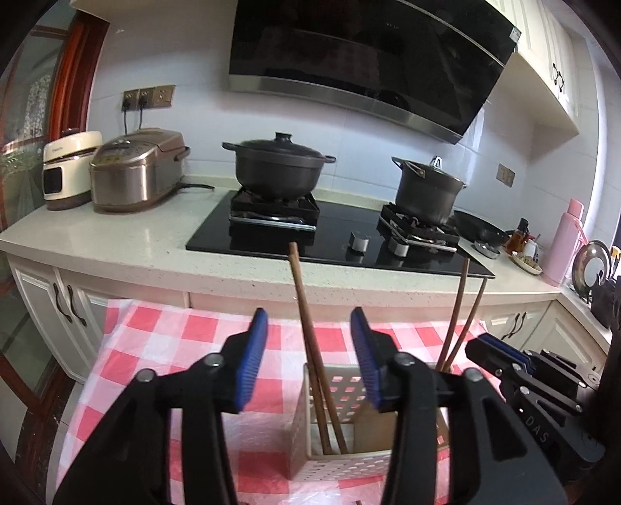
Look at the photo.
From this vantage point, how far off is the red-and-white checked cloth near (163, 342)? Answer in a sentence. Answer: The z-distance from the camera to the red-and-white checked cloth near (163, 342) is 0.32 meters.
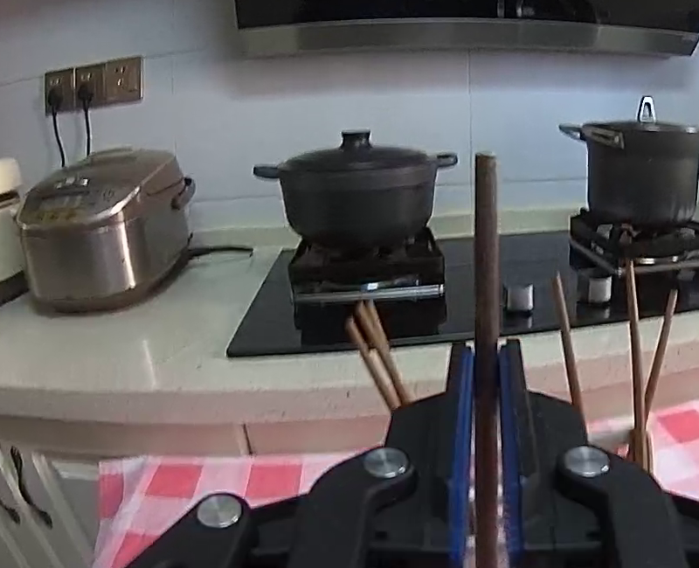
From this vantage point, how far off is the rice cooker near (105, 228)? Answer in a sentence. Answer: The z-distance from the camera to the rice cooker near (105, 228) is 0.72 meters.
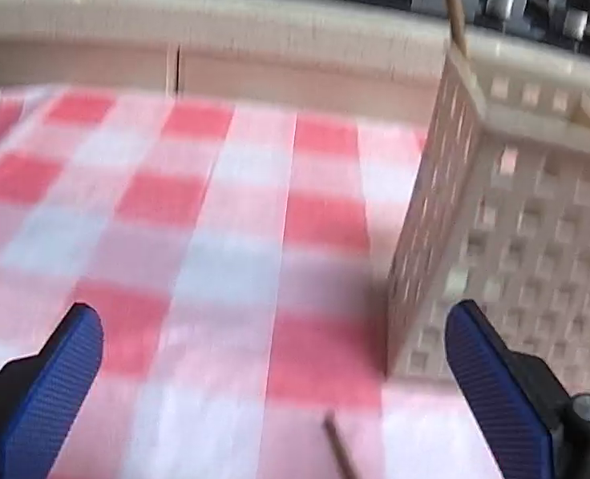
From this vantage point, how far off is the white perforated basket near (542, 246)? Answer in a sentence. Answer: The z-distance from the camera to the white perforated basket near (542, 246) is 0.17 meters.
